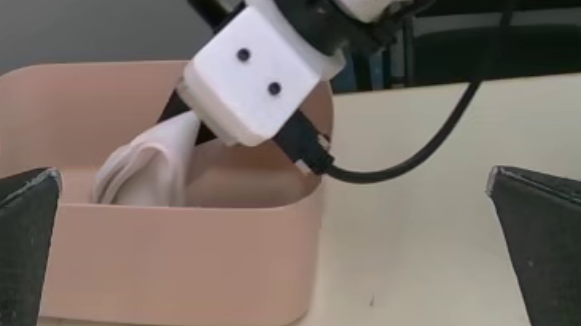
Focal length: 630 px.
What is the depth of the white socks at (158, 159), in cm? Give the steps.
Actual size ≈ 4.4 cm
Edge pixels: (114, 151), (189, 166)
Size in pixels = √((189 − 114)² + (166 − 151)²) = 76 px
Depth = focal length × actual size ÷ size in pixels = 630 × 4.4 ÷ 76 = 36.5 cm
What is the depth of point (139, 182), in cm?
36.0
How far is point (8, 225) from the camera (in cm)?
7.8
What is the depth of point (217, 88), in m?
0.264
